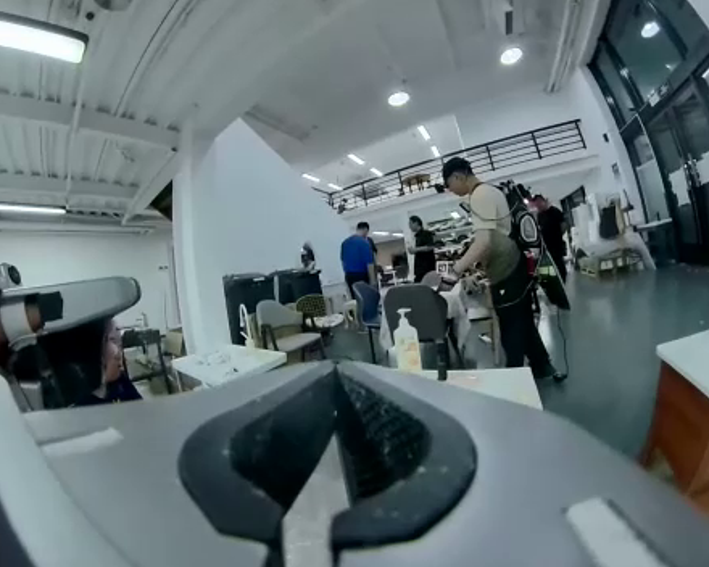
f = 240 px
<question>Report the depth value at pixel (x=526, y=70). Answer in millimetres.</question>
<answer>4048 millimetres</answer>
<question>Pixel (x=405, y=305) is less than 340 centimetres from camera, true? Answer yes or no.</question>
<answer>yes</answer>
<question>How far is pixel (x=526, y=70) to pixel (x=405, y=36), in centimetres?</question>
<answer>338.1 centimetres</answer>
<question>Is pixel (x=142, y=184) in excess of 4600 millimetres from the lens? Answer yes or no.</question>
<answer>no</answer>
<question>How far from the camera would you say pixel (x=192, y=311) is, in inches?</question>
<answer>68.1 inches</answer>
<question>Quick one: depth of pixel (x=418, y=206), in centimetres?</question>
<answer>632.6 centimetres</answer>
